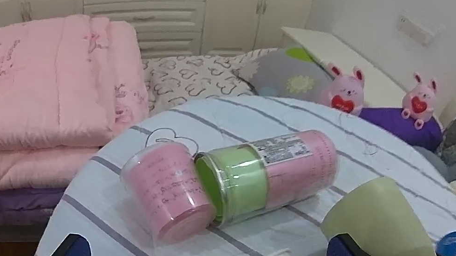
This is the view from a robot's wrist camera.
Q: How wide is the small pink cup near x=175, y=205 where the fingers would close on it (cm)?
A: Somewhere near 5.3 cm.
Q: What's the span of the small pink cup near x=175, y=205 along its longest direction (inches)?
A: I'd guess 3.2 in.
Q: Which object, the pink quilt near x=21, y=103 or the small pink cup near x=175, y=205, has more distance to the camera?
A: The pink quilt is more distant.
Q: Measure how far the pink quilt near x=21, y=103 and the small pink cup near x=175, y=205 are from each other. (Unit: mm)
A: 647 mm or so.
